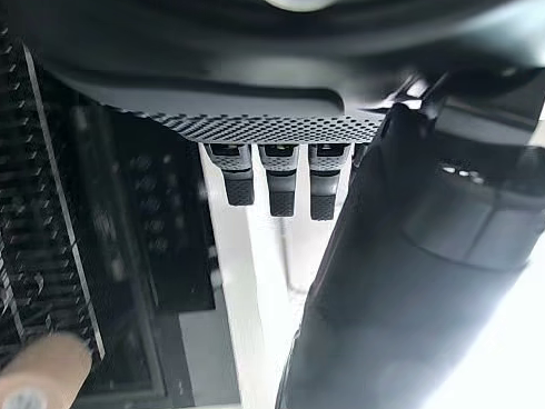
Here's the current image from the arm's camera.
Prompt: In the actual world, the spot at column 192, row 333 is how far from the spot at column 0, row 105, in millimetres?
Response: around 358 millimetres

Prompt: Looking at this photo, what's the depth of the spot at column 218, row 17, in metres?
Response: around 0.049 metres

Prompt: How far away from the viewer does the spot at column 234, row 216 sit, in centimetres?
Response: around 38.2 centimetres

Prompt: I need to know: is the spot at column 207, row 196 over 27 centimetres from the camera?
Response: yes

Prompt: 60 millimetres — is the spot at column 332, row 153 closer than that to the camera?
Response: no

